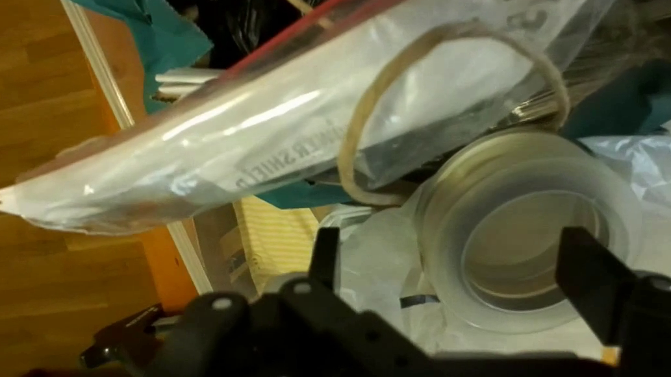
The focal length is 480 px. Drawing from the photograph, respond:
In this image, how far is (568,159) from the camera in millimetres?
170

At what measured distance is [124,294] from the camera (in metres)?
1.701

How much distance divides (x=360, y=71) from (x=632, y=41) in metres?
0.171

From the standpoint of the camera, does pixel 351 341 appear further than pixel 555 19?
No

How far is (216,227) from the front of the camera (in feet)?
1.817

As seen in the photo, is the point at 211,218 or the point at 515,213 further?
the point at 211,218

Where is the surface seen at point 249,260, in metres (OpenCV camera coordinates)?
(-0.107, 0.090, 0.599)

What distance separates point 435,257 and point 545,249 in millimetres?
52

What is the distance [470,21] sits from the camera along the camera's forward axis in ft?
0.395

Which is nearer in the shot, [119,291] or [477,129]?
[477,129]

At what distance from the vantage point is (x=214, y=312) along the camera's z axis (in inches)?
4.27

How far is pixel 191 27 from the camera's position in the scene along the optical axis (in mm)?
245

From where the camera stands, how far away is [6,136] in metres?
1.631

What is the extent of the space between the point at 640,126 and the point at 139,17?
253mm

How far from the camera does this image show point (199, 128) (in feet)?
0.407

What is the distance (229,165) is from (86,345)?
1.976m

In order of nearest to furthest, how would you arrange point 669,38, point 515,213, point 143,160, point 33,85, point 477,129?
point 143,160 < point 477,129 < point 515,213 < point 669,38 < point 33,85

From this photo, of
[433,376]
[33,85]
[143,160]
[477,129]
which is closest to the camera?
[433,376]

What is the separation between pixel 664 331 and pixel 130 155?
127 millimetres

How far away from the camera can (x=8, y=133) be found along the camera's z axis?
5.330 feet

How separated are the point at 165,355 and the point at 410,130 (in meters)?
0.083

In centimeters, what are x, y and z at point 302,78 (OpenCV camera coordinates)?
(-0.8, -2.8, 12.1)

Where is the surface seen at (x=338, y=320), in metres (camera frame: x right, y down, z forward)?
(0.001, 0.028, 0.101)
